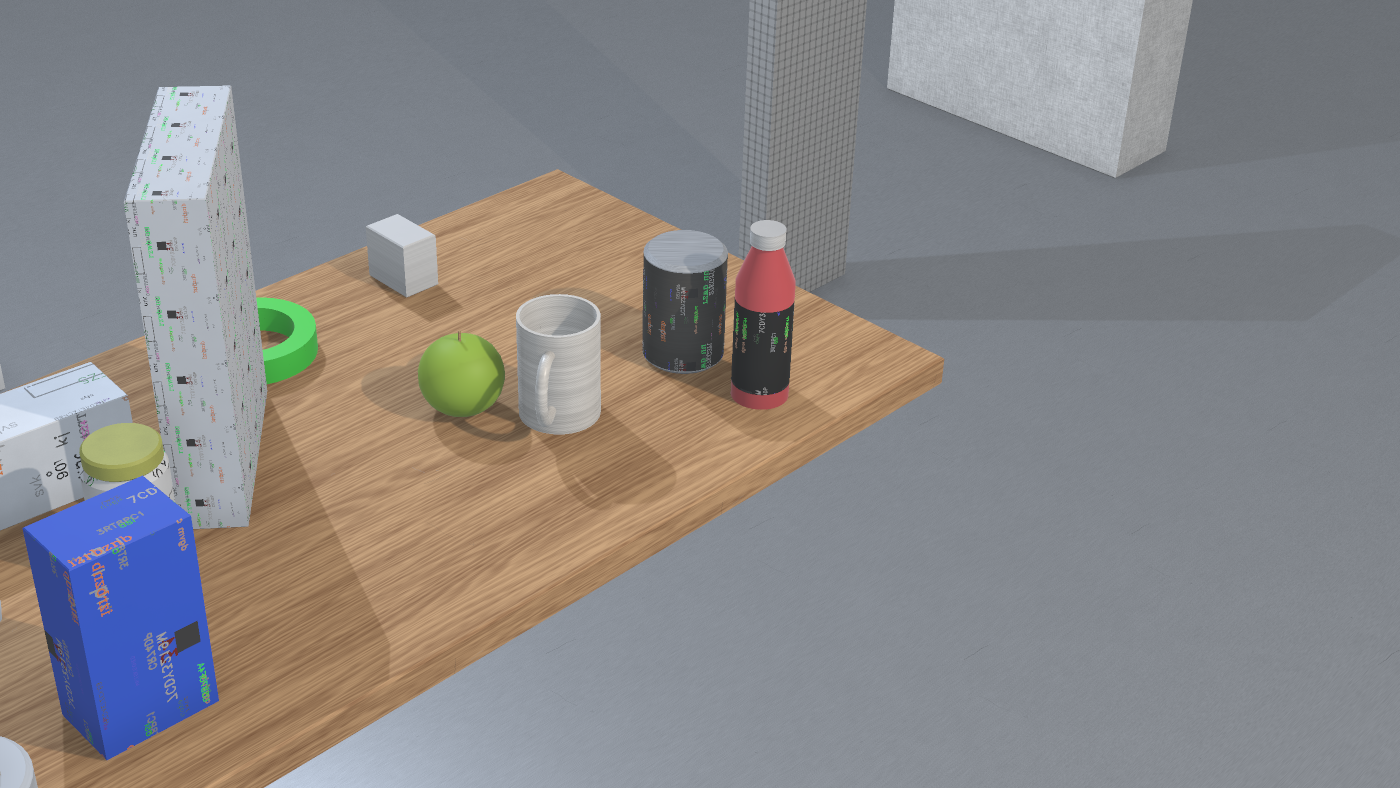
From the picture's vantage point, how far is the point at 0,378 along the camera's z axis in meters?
2.716

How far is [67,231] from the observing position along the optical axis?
3.134 m

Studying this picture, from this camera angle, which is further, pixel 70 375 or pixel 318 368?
pixel 318 368

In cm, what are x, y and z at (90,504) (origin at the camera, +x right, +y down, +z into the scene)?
(-39.6, 7.2, 120.8)

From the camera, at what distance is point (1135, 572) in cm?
243.7

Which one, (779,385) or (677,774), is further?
(677,774)

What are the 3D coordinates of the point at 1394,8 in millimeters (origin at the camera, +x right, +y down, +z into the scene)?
(1558, -865, 4175)

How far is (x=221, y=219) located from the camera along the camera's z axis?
54.17 inches

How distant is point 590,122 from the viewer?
3553 mm

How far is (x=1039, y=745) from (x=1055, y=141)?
160.2 centimetres

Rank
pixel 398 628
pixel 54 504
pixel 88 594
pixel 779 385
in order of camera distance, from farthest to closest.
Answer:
pixel 779 385 → pixel 54 504 → pixel 398 628 → pixel 88 594

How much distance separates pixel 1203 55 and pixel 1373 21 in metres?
0.479

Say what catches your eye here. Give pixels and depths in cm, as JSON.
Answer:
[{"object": "box", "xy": [199, 301], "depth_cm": 134.4}, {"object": "block", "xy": [402, 255], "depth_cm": 173.6}]

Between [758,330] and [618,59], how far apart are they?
2.336 metres

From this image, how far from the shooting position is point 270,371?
1.624 m

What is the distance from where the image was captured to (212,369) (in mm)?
1376

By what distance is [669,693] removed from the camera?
221.7cm

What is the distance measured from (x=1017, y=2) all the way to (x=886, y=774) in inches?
69.87
